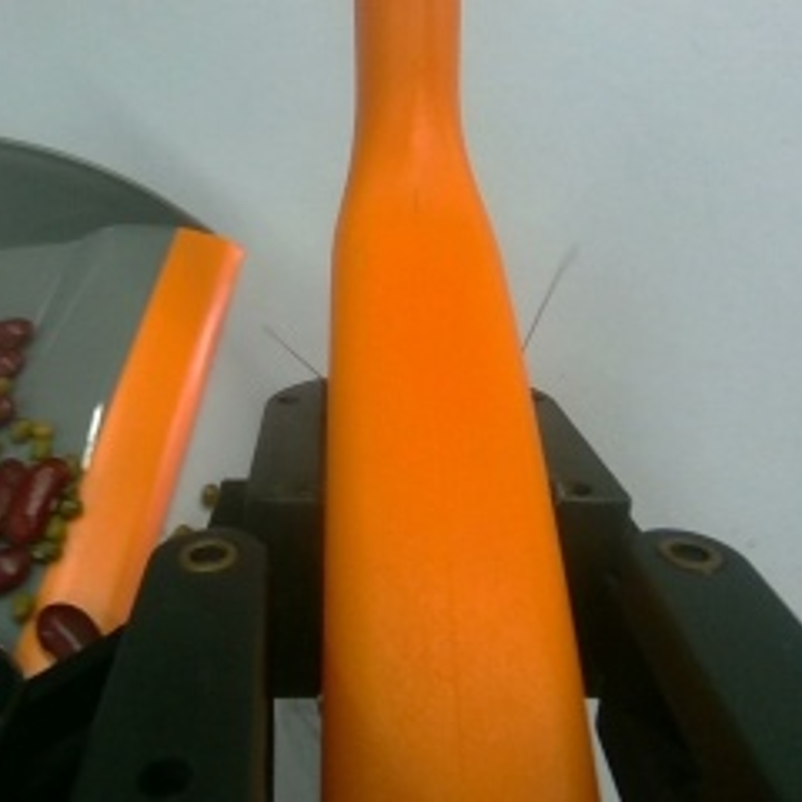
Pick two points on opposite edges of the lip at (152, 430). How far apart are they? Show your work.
Physical size ≈ 2.0 cm
Edges: (99, 414), (188, 442)
Apparent size = √((188 − 99)² + (442 − 414)²) = 93 px
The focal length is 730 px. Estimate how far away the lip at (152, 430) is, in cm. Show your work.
Depth = focal length × physical size ÷ apparent size = 730 × 2.0 ÷ 93 = 15.7 cm
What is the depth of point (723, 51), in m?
0.24
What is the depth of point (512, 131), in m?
0.22
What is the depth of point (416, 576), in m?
0.07
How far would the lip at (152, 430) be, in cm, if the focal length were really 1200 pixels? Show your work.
Depth = focal length × physical size ÷ apparent size = 1200 × 2.0 ÷ 93 = 25.8 cm
